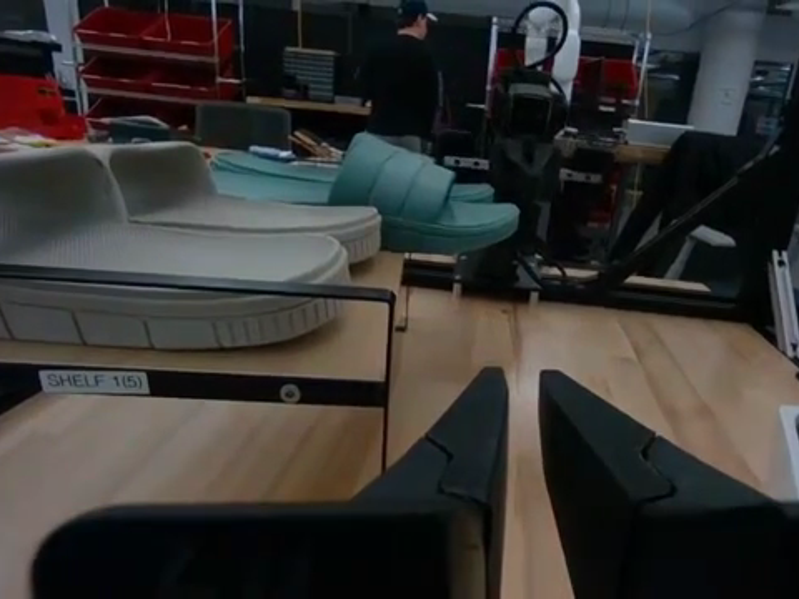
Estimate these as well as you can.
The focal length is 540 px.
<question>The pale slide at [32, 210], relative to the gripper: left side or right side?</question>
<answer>left</answer>
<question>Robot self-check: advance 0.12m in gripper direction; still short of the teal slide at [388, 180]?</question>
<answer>yes</answer>
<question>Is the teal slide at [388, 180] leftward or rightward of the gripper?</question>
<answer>left</answer>
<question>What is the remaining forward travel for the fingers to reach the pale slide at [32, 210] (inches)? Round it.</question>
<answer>5</answer>
